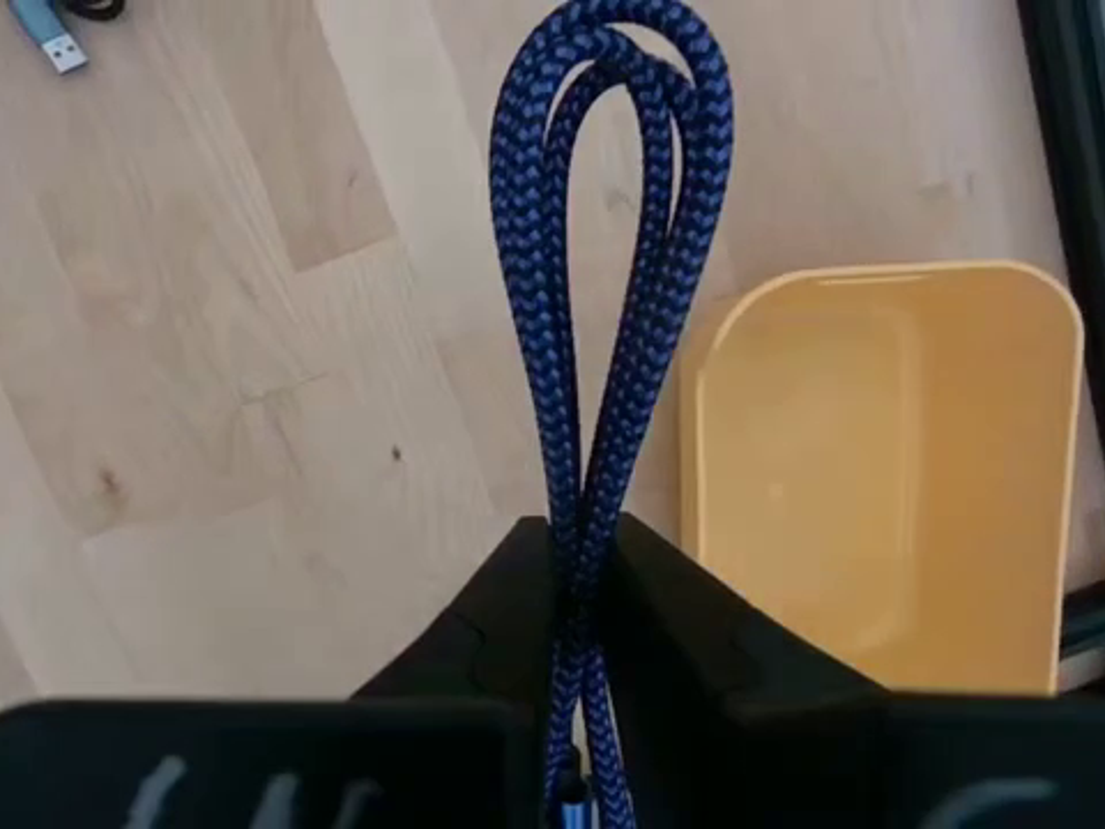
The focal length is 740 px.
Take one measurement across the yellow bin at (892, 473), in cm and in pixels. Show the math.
Real size: about 14.9 cm
Edge pixels: (682, 468), (1070, 480)
Size in pixels = sqrt((1070 - 682)^2 + (480 - 468)^2) = 388 px
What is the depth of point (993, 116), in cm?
33.8
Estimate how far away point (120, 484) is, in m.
0.337
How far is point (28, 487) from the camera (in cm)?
33.4
